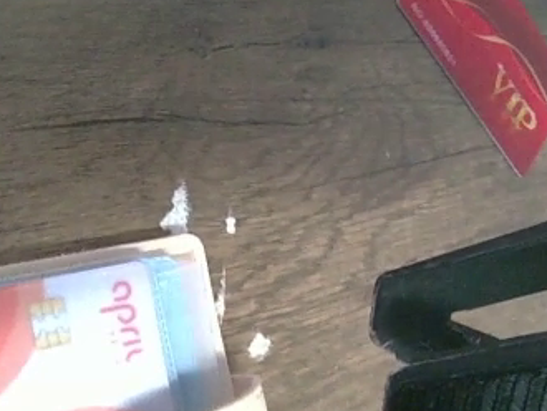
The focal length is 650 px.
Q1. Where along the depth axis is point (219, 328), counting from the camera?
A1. about 18.0 cm

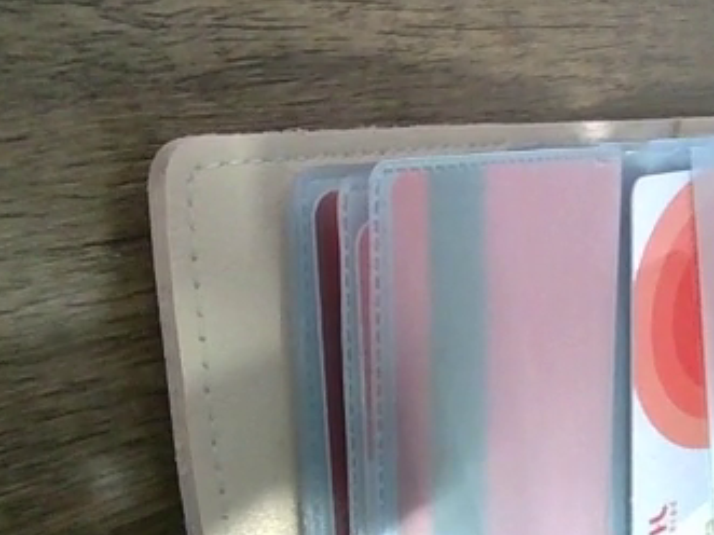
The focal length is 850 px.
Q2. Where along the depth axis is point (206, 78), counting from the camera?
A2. about 10.0 cm

